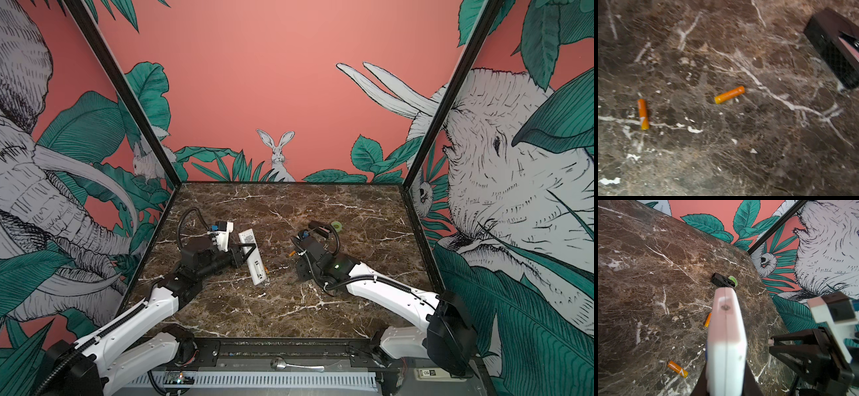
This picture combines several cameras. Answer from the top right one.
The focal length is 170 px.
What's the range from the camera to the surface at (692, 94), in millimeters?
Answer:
about 249 millimeters
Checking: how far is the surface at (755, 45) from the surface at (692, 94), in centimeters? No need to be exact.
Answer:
about 12 centimeters
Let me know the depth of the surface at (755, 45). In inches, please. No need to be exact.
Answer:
about 11 inches
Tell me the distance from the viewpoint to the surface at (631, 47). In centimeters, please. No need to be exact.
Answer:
about 28 centimeters
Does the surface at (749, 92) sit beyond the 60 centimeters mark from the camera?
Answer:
nope
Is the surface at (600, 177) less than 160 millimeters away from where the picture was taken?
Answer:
nope
